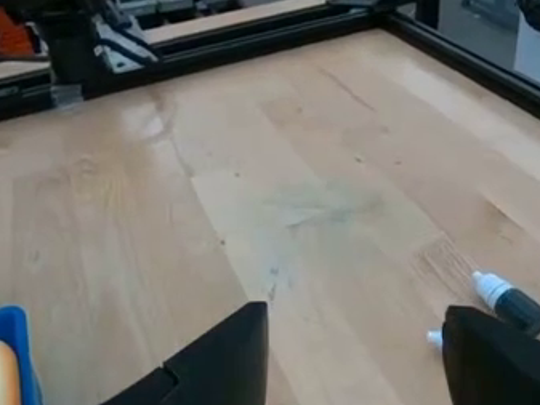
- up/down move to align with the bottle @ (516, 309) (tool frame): 0.082 m down
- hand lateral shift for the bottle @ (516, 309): 0.104 m to the right
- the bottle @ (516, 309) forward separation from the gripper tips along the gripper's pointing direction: 0.153 m
